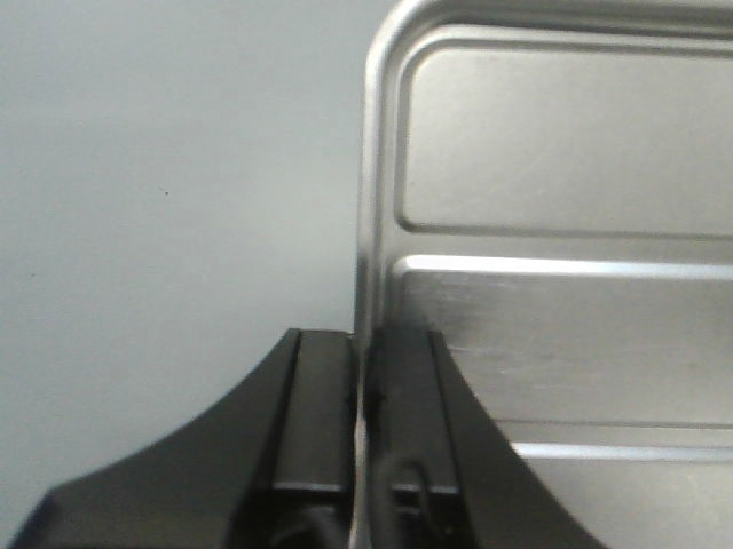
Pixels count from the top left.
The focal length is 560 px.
### how far is the point at (125, 472) from the point at (670, 31) in real life
The distance is about 12.5 cm.

### Measured from the camera, is the point at (456, 418) farther than the point at (397, 32)? Reply YES or NO.
NO.

### Find the distance between the point at (558, 353) and the camera.
About 12.6 cm.

### I'd like the distance from the camera to the point at (125, 472).
Its depth is about 6.5 cm.

### The point at (677, 495) is less than 6 cm from camera, true? Reply YES or NO.
NO.

